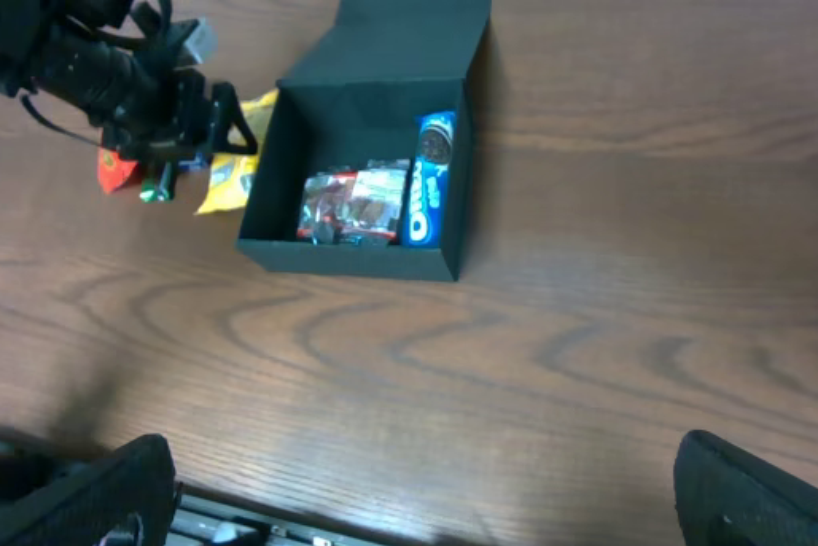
* **tool tip to the larger dark blue wrapper along axis:** 40.9 cm.
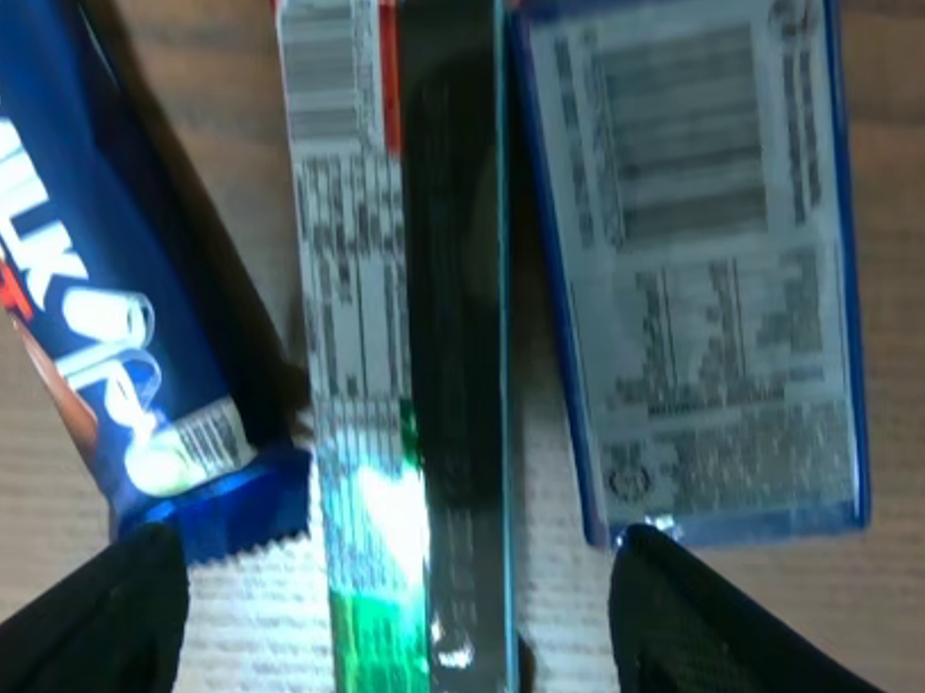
* **tool tip to the blue packet at <676, 62> along axis:** 2.3 cm.
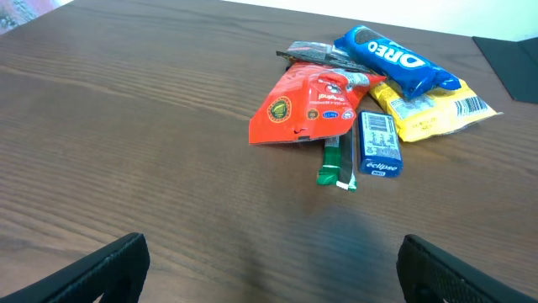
* **tool tip to the yellow packet along axis:** 21.6 cm.
